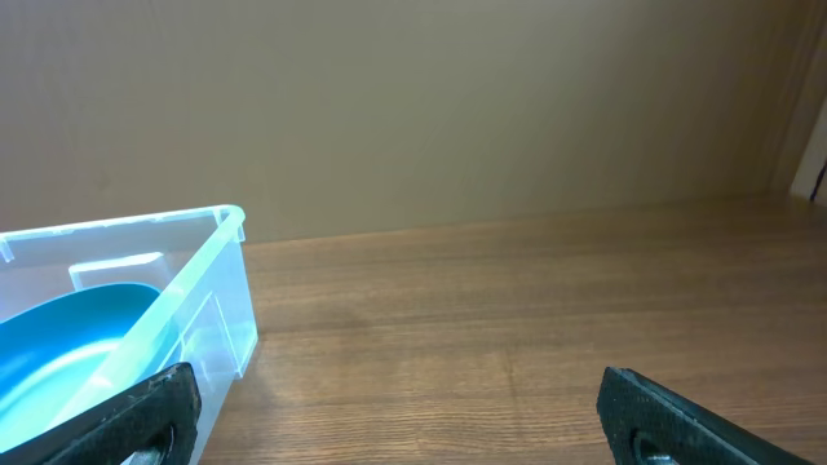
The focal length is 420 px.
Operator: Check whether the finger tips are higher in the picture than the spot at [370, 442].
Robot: yes
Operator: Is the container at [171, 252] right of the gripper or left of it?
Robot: left
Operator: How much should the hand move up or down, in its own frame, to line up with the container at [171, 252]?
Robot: 11.7 centimetres down
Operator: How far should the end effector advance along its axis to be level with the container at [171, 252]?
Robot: 28.9 centimetres
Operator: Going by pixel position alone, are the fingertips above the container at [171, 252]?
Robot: no
